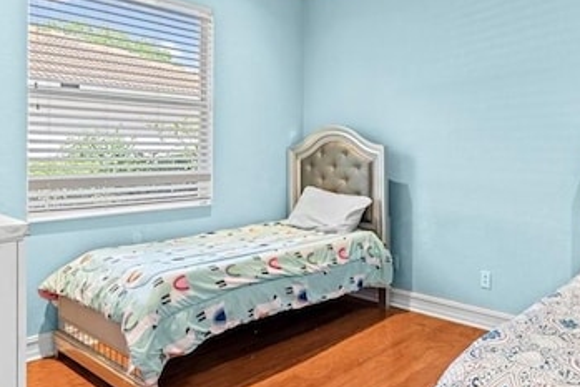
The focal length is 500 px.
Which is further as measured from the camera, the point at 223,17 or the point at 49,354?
the point at 223,17

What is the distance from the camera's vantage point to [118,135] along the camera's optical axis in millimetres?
3204

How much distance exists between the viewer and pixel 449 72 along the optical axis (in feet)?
10.8

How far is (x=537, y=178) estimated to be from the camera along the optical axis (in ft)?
9.61

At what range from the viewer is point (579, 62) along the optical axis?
2703mm

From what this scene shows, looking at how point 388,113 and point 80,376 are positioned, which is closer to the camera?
point 80,376

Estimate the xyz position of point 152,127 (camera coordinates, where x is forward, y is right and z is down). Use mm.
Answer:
(3363, -907, -452)

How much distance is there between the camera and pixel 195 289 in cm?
243

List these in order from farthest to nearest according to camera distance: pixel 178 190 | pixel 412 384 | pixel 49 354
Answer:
pixel 178 190
pixel 49 354
pixel 412 384

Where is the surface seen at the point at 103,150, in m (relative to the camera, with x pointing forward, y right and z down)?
(3.13, -1.13, -0.27)

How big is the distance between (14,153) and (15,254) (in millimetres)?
1901

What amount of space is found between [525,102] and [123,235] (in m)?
2.64

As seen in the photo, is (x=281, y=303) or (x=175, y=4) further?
(x=175, y=4)

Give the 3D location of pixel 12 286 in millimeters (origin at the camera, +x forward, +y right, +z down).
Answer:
(1111, -576, 190)

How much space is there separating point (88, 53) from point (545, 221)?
9.61 feet

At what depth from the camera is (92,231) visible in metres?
3.09

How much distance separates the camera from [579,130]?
8.96 ft

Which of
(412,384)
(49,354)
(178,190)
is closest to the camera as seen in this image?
(412,384)

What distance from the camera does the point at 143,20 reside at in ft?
10.7

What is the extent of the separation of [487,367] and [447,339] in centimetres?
194

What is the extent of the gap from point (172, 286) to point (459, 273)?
1.97 m

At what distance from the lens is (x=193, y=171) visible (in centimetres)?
360

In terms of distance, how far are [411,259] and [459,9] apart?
5.91ft
